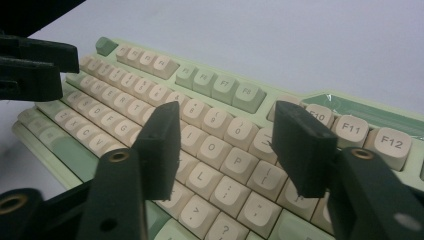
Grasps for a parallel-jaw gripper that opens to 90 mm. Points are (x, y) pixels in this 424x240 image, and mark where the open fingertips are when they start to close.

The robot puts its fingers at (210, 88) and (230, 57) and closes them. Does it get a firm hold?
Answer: No

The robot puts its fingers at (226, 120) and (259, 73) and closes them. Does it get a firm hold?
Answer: Yes

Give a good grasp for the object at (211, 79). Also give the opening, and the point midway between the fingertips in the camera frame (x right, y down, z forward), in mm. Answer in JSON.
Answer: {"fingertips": [[208, 105], [232, 70]], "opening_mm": 38, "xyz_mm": [7, -25, 165]}

